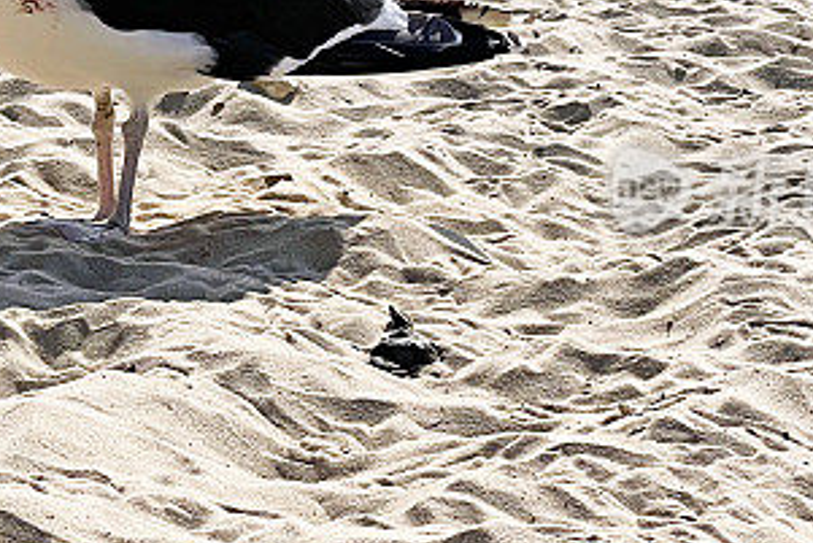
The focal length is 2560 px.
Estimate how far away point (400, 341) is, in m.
5.730
